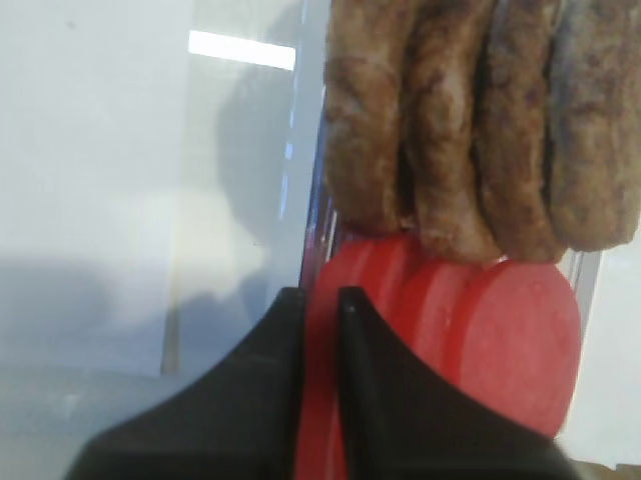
### From the viewpoint of this shot, is pixel (353, 332) under 200 millimetres away? Return a boolean.
True

### From the viewpoint of this shot, is the red slice at pixel (501, 340) under 200 millimetres away? Return a boolean.
True

### From the viewpoint of this shot, is pixel (204, 154) under 380 millimetres away? Return a boolean.
True

### From the viewpoint of this shot, is pixel (124, 387) under 410 millimetres away? Return a boolean.
True

### From the viewpoint of this shot, is pixel (242, 35) under 80 millimetres away? Return a boolean.
False

